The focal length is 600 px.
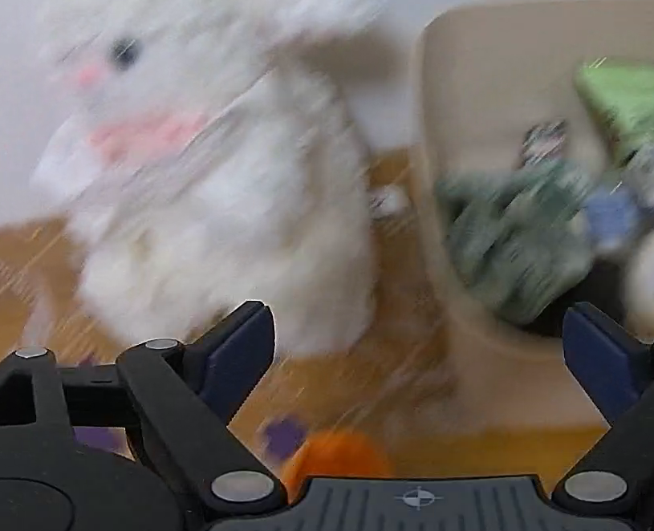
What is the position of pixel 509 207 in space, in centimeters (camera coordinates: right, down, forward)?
(7.6, -2.4, 24.3)

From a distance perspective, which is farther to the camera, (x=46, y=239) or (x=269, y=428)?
(x=46, y=239)

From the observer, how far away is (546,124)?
347mm

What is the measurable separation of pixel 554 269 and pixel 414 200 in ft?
0.558

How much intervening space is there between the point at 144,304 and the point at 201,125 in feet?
0.378

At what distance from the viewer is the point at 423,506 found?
0.062m

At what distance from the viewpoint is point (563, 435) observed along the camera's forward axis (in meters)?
0.274

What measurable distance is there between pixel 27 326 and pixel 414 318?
24.7cm

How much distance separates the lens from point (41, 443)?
0.235ft

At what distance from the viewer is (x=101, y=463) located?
0.228 feet

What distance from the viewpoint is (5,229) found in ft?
1.355

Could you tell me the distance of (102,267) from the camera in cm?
29.0

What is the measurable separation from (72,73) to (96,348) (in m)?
0.183

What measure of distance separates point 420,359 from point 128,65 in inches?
8.27

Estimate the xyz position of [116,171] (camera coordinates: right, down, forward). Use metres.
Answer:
(-0.089, -0.037, 0.238)

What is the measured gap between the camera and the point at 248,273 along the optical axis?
11.08 inches

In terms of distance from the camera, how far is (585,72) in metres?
0.311

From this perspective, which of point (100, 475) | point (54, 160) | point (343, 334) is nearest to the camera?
point (100, 475)

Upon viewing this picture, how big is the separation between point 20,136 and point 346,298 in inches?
9.46

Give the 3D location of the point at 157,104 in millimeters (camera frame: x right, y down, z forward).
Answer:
(-69, -62, 226)

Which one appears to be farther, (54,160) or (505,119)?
(505,119)

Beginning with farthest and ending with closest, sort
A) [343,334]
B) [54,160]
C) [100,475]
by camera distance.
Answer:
[343,334], [54,160], [100,475]

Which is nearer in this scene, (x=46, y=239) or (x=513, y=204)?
(x=513, y=204)
